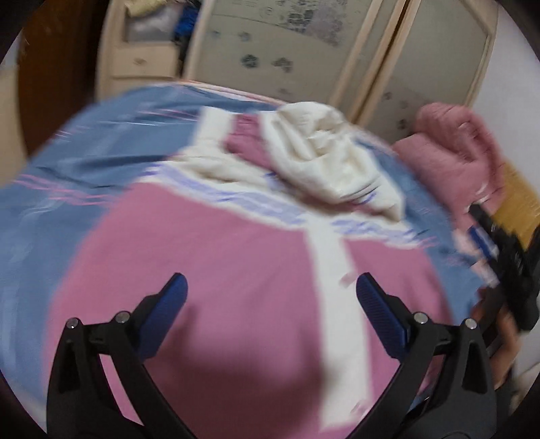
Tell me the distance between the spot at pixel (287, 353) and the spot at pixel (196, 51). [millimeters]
approximately 1147 millimeters
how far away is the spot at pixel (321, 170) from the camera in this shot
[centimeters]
approximately 31.2 centimeters
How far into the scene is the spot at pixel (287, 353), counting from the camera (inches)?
approximately 6.0 inches
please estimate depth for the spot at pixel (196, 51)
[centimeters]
approximately 73.2 centimeters
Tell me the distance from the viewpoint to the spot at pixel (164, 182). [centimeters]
approximately 23.4 centimeters
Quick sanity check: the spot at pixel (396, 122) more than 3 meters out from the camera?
no
